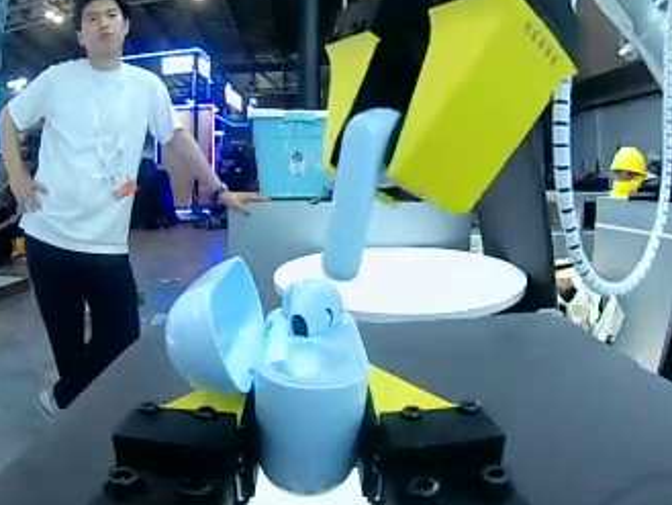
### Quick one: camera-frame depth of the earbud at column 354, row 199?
around 8.1 centimetres

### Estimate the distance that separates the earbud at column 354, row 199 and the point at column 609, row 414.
around 43.3 centimetres

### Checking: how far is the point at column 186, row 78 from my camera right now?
around 522.1 centimetres

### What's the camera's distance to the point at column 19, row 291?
around 282.2 centimetres

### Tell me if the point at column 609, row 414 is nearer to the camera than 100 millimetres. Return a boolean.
false

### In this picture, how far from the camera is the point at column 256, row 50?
around 561.3 centimetres

